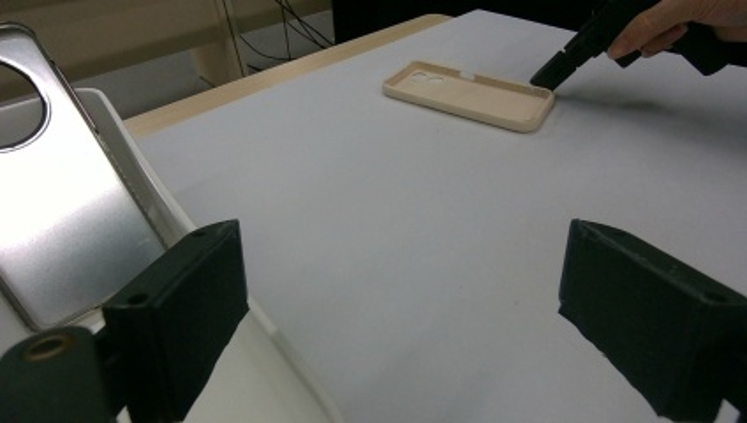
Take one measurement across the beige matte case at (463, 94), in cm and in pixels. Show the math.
True span ≈ 17.0 cm
Opposite edges: (390, 79), (547, 113)
Span in the image = √((547 − 390)² + (113 − 79)²) = 161 px
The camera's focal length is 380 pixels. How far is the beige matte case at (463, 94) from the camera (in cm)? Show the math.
Depth = focal length × true span / span in the image = 380 × 17.0 / 161 = 40.1 cm
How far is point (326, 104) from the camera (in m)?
0.409
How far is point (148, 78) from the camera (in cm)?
209.7
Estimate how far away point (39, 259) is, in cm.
21.0
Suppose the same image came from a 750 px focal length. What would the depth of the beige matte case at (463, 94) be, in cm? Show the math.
Depth = focal length × true span / span in the image = 750 × 17.0 / 161 = 79.2 cm
